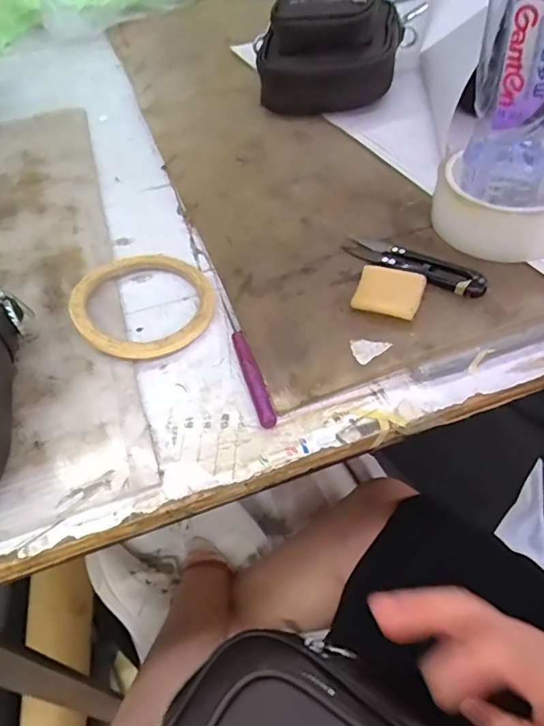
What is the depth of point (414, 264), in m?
0.332
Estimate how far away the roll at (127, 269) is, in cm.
34.9
